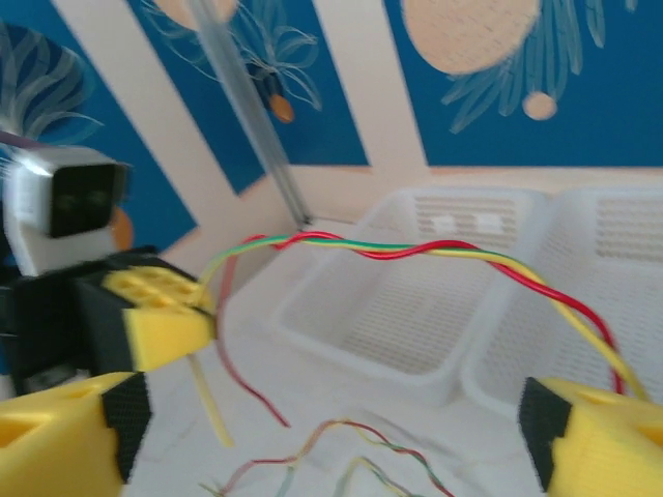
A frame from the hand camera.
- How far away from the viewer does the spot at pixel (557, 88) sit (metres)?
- 0.484 metres
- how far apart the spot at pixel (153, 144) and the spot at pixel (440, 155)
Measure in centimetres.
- 52.5 centimetres
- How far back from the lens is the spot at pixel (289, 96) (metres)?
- 0.800 metres
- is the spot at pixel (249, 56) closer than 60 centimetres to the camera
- Nope
